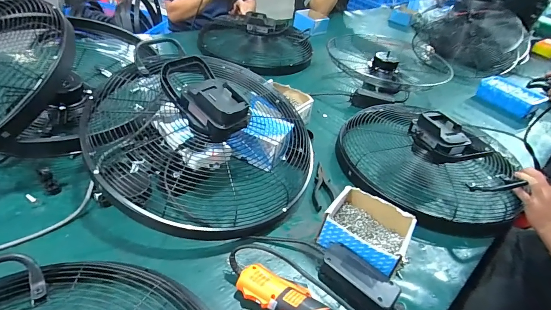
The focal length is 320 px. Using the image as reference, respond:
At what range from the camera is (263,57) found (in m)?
1.195

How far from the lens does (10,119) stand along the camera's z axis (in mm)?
502

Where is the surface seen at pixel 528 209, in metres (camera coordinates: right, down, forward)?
(0.517, 0.110, 0.643)

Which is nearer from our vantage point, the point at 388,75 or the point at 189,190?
the point at 189,190

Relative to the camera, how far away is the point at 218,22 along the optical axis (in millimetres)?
1229

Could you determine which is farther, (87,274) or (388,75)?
(388,75)

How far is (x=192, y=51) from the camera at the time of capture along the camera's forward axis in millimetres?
1222

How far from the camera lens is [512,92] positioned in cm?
116.6

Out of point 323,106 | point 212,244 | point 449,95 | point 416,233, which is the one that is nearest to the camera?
point 212,244

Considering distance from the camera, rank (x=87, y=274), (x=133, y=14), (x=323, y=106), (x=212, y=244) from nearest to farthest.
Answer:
1. (x=87, y=274)
2. (x=212, y=244)
3. (x=323, y=106)
4. (x=133, y=14)

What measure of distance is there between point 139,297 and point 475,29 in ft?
5.587

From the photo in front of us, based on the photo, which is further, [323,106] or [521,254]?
[323,106]

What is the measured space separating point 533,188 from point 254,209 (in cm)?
56.2

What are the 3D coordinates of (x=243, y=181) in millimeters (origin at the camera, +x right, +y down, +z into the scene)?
(-65, 54, 642)

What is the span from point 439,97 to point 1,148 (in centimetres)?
118.4

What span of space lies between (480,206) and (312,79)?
68.3 centimetres

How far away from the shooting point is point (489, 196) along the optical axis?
0.669 metres

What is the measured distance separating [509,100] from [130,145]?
1221 millimetres

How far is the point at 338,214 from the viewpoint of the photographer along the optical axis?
23.49 inches

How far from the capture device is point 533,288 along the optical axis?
64.8 centimetres

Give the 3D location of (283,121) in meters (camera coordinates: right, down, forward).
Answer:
(0.018, -0.080, 0.758)

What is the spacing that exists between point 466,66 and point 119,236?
4.925ft

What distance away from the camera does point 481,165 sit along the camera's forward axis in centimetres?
72.8
